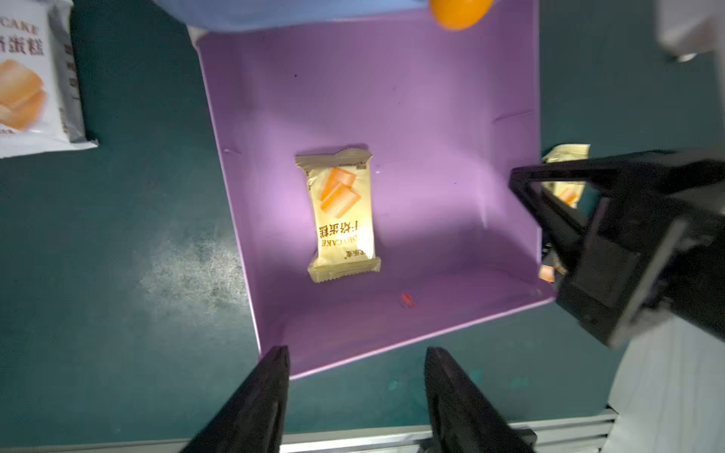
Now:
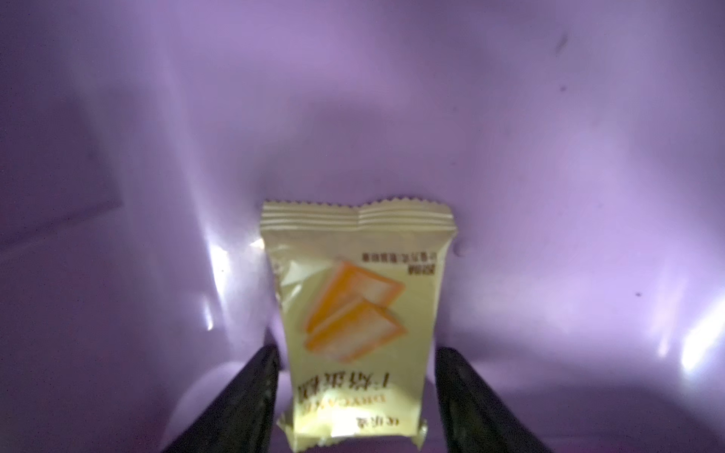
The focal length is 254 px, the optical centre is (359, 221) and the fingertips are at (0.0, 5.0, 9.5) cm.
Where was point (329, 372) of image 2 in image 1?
[331, 224]
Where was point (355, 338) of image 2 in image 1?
[341, 203]
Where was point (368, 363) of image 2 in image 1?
[347, 216]
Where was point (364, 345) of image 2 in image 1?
[345, 206]
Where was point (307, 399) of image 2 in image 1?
[323, 238]
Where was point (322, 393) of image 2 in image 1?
[329, 236]
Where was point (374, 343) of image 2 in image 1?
[349, 205]
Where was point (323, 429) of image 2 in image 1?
[331, 259]
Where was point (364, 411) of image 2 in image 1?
[349, 246]
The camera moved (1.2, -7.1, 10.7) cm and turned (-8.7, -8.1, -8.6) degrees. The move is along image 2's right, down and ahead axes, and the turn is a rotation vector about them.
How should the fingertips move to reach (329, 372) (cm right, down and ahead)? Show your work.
In image 1: (331, 224)
Lens distortion: small
With the camera's turn undone = (331, 224) rotated by (8.7, 8.1, 8.6) degrees = (370, 184)
Disparity in y = 184 - 372 = -188 px
Pixels from centre = 184 - 221 = -37 px
Depth = (focal length × move down - pixels from centre × move ahead) / disparity = (254 × (-7.1) - (-37) × 10.7) / (-188) = (-1803.4 - (-395.9)) / (-188) = -1407.5 / (-188) = 7.5 cm
Right of the camera ≈ -0.9 cm
Down from the camera ≈ 4.2 cm
From the fingertips = (right, down, depth) - fingertips = (-0.9, 4.2, 7.5) - (0.0, 5.0, 9.5) = (-0.9, -0.8, -2.0) cm
Between the fingers? maybe
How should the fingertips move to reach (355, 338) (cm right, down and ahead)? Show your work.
In image 1: (341, 203)
Lens distortion: small
With the camera's turn undone = (341, 203) rotated by (8.7, 8.1, 8.6) degrees = (383, 164)
Disparity in y = 164 - 338 = -174 px
Pixels from centre = 164 - 221 = -57 px
Depth = (focal length × move down - pixels from centre × move ahead) / disparity = (254 × (-7.1) - (-57) × 10.7) / (-174) = (-1803.4 - (-609.9)) / (-174) = -1193.5 / (-174) = 6.9 cm
Right of the camera ≈ -0.1 cm
Down from the camera ≈ 2.9 cm
From the fingertips = (right, down, depth) - fingertips = (-0.1, 2.9, 6.9) - (0.0, 5.0, 9.5) = (-0.1, -2.1, -2.6) cm
Between the fingers? no
